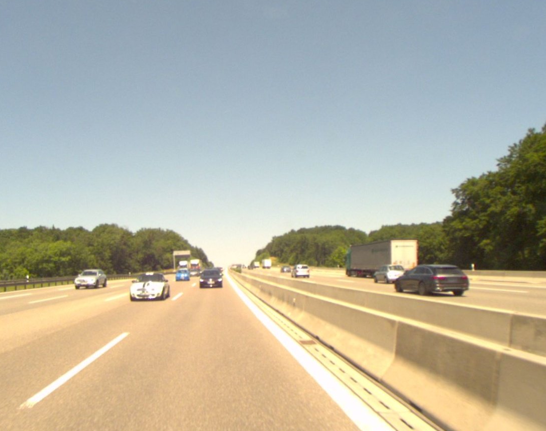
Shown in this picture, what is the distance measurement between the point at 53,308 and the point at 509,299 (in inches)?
785

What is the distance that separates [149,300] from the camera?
22.3 meters

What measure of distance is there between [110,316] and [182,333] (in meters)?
5.70

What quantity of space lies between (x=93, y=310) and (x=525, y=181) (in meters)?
71.0

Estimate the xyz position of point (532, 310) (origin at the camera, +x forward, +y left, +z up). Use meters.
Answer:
(16.25, -8.36, -3.28)

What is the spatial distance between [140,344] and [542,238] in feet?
260

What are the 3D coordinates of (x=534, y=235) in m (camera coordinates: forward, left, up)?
(79.60, -40.36, -3.95)

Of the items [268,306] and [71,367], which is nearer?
[71,367]

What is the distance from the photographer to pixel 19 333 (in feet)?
36.9

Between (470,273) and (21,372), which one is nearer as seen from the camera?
(21,372)

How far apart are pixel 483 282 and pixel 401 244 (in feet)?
83.2

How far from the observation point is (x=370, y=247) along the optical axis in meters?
52.3

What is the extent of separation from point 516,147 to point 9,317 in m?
83.0

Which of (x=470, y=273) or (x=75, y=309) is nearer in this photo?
(x=75, y=309)

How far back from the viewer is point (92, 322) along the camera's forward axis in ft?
44.7

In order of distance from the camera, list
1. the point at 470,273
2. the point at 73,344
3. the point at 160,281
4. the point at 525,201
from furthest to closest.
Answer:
the point at 525,201
the point at 160,281
the point at 470,273
the point at 73,344

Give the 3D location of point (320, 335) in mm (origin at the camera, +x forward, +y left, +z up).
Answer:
(9412, -878, -2516)

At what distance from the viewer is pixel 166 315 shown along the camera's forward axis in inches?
613

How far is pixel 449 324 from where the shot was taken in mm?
8098

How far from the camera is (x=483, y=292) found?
1890cm

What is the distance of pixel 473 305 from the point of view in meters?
18.4

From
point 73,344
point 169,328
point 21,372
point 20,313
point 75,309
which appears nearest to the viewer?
point 21,372

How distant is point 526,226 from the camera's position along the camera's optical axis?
7980cm
